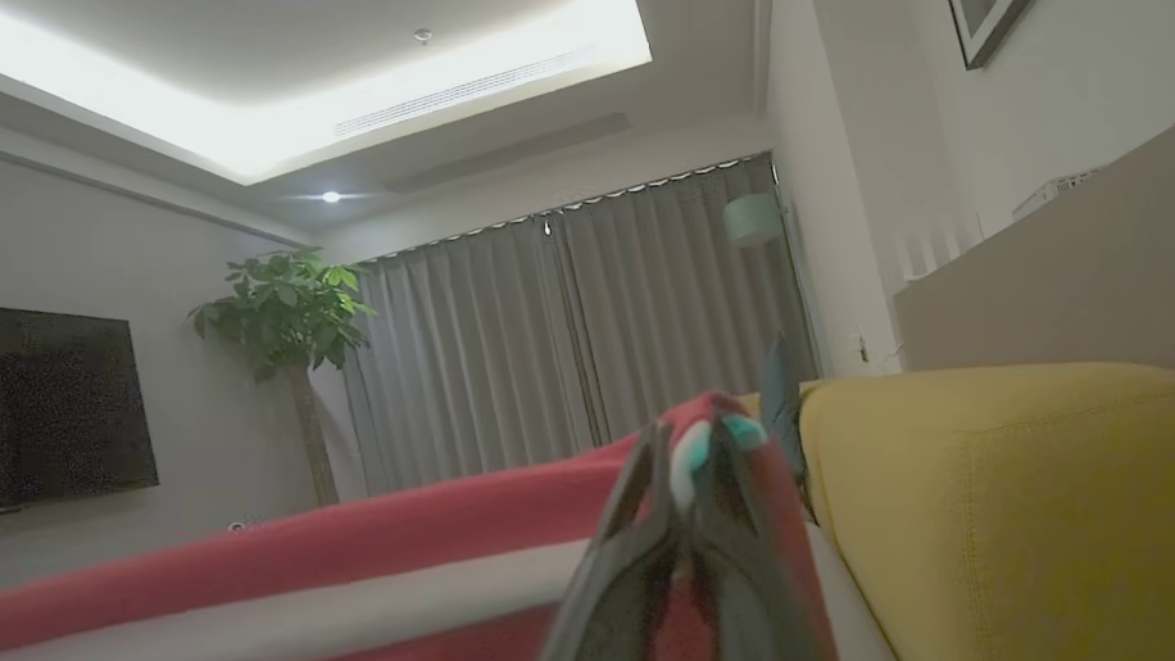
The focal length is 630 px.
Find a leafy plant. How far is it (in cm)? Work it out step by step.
Location: (287, 312)
Edge pixels: (272, 252), (289, 364)
Apparent span = √((289 − 272)² + (364 − 252)²) = 113 px
Real span ≈ 59.1 cm
Distance from the camera = focal length × real span ÷ apparent span = 630 × 59.1 ÷ 113 = 329.5 cm
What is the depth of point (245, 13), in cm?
242.9
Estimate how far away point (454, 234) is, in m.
4.020
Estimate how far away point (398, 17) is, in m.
2.638
